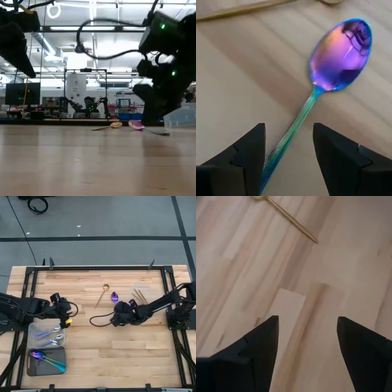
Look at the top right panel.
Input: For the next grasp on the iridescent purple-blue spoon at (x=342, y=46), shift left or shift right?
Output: right
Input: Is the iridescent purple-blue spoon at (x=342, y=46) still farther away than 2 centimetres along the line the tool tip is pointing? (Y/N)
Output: Y
